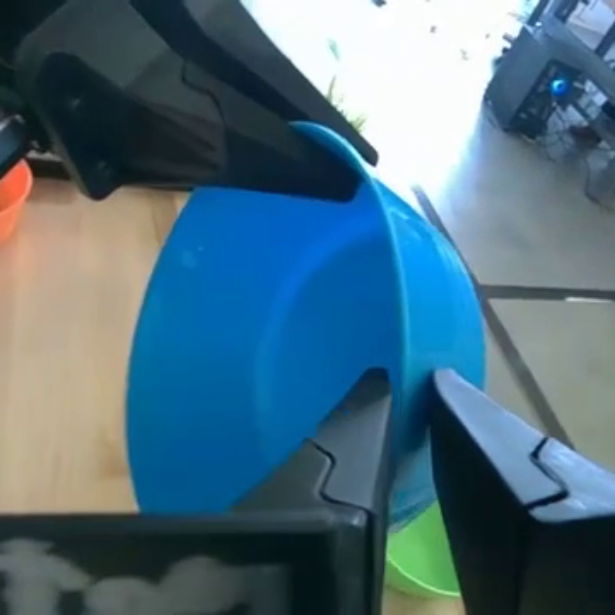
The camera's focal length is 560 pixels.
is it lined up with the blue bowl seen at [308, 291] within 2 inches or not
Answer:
Yes
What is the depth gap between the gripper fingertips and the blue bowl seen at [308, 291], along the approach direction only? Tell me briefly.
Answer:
About 3.0 inches.
